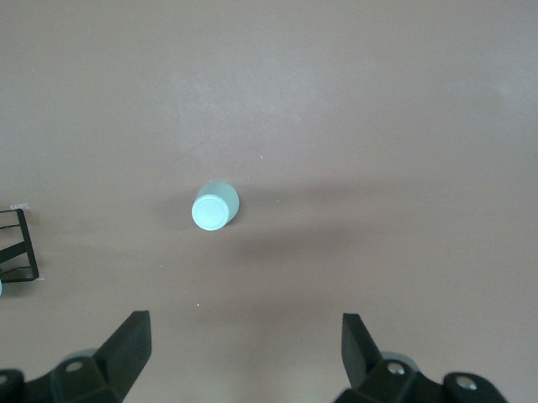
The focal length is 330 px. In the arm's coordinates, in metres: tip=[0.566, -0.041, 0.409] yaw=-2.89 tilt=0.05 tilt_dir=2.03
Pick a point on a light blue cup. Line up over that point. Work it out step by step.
Light blue cup: pixel (215, 206)
Going straight down, the gripper lands at: (260, 199)
Offset right in the picture ≈ -0.065 m
Offset up in the picture ≈ 0.002 m
Picture right, in the arm's axes = (cos(yaw), sin(yaw)) = (cos(-2.89), sin(-2.89)) = (-0.969, -0.249)
Picture up, in the arm's axes = (-sin(yaw), cos(yaw)) = (0.249, -0.969)
Move = offset right * picture right + offset up * picture up = -0.065 * (-0.969, -0.249) + 0.002 * (0.249, -0.969) = (0.063, 0.014) m
Target = tip + move = (0.566, -0.041) + (0.063, 0.014) = (0.629, -0.027) m
Distance to move = sqrt(0.063^2 + 0.014^2) = 0.065 m
Lined up already (within 0.02 m)? 0.065 >= 0.02, so no
